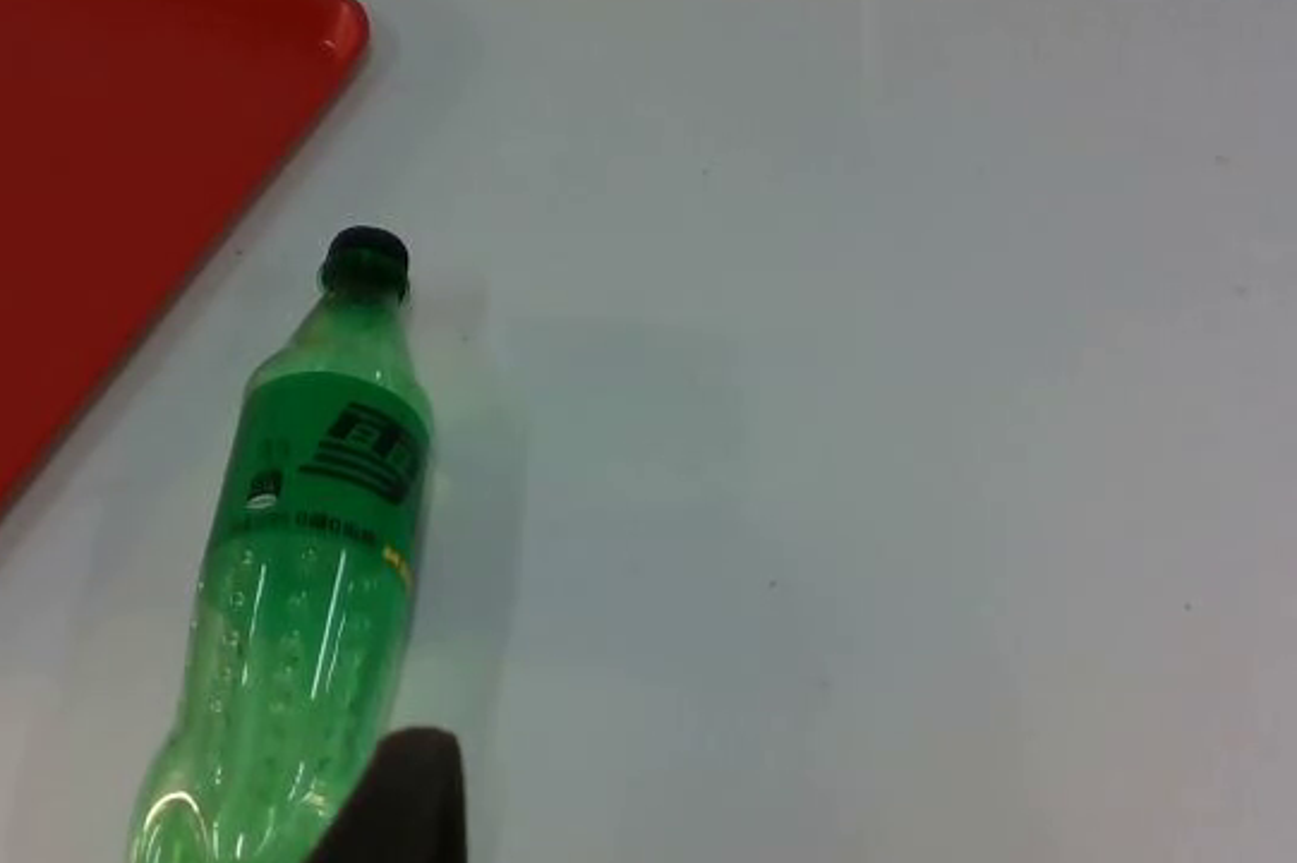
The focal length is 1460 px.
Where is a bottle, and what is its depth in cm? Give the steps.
Location: (303, 595)
Endpoints: (202, 564), (409, 618)
Apparent size = sqrt((409 - 202)**2 + (618 - 564)**2) = 214 px
True size ~ 6.0 cm
Depth = focal length * true size / apparent size = 1460 * 6.0 / 214 = 40.9 cm
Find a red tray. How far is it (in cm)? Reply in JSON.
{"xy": [37, 87], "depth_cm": 62.8}
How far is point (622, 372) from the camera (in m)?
0.520
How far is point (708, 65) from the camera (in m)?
0.631
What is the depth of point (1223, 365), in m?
0.514
